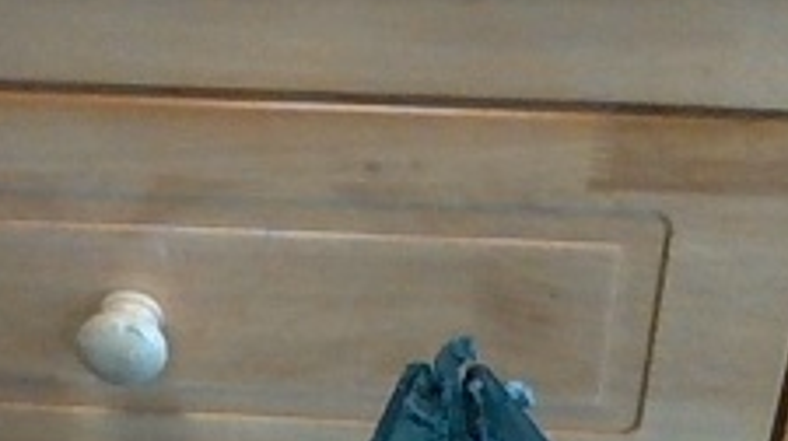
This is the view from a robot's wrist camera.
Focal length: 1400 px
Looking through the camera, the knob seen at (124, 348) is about 384 mm away.
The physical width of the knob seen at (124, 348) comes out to 24 mm.
